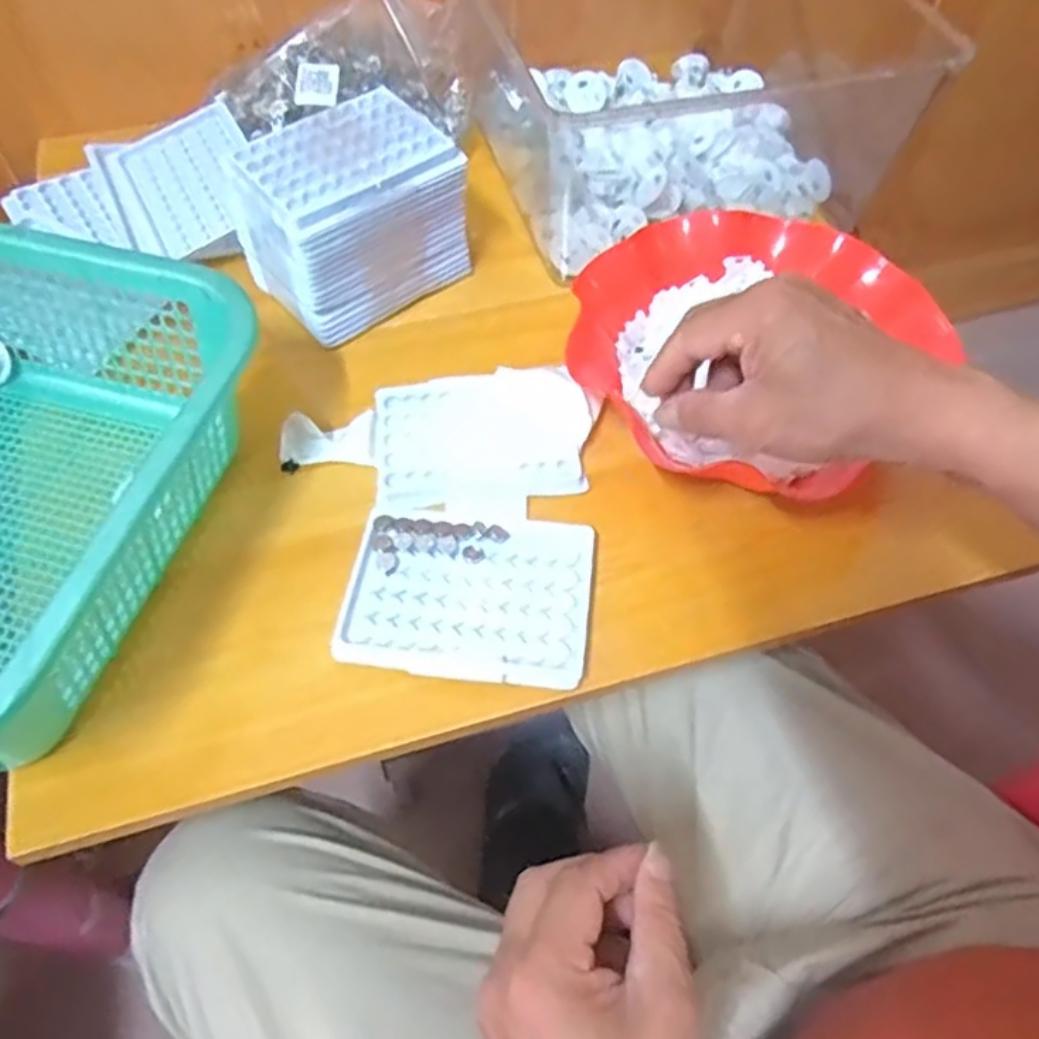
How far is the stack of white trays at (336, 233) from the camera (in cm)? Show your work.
Endpoints: (245, 258), (466, 161)
Physical size ≈ 16.6 cm
Size in the image = √((466 - 245)² + (258 - 161)²) = 241 px
Focal length ≈ 830 px
Distance = focal length · physical size / size in the image = 830 · 16.6 / 241 = 57.2 cm
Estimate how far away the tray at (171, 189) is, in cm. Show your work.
Endpoints: (111, 194), (246, 140)
Physical size ≈ 10.8 cm
Size in the image = √((246 - 111)² + (194 - 140)²) = 145 px
Distance = focal length · physical size / size in the image = 830 · 10.8 / 145 = 61.8 cm
